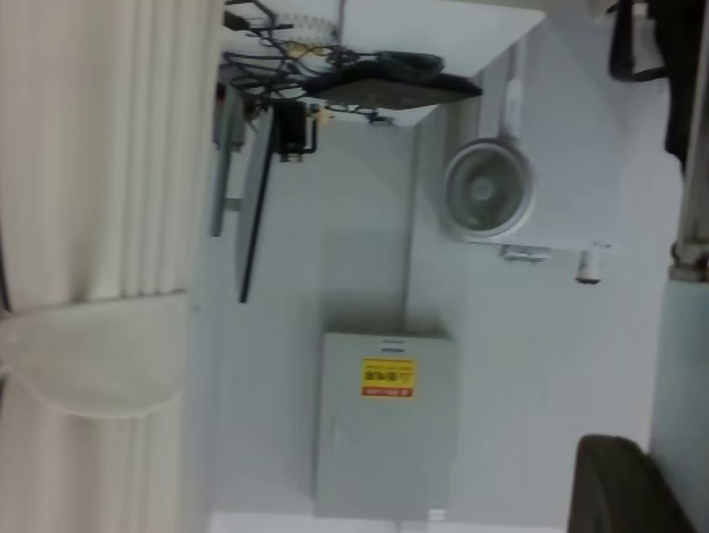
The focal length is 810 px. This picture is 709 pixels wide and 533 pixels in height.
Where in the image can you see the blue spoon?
[695, 386]

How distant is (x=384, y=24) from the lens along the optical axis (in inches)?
49.85

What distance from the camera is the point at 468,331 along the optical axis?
319.9 centimetres

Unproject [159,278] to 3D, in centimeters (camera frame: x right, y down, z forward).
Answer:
(-18.5, 1.1, 76.8)

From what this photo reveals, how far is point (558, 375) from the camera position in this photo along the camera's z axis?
3.22 meters

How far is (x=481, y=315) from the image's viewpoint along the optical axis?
10.476ft

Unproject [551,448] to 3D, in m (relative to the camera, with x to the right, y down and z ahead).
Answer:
(0.793, 0.733, 3.259)

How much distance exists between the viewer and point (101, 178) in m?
0.69

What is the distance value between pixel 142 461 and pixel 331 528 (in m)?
2.65

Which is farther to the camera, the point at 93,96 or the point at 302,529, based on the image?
the point at 302,529

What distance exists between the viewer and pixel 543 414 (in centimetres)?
324.0

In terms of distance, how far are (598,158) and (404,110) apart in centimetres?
92.7

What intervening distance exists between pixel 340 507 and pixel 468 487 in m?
0.52

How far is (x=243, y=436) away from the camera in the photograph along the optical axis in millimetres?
3239

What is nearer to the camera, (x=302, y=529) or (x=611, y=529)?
(x=611, y=529)

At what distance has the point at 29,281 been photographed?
2.246 ft

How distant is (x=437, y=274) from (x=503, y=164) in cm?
70.1

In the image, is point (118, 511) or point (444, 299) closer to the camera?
point (118, 511)
